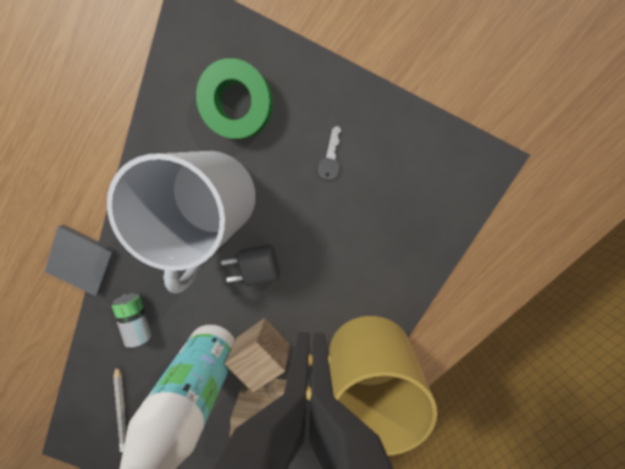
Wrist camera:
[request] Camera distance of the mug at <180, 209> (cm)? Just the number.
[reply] 29.5
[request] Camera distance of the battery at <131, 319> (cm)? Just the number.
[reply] 31.1
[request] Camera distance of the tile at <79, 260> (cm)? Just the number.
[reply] 31.2
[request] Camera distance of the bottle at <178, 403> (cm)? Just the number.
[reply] 23.8
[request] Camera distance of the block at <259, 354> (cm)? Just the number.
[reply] 29.4
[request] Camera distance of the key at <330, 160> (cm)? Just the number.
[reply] 27.7
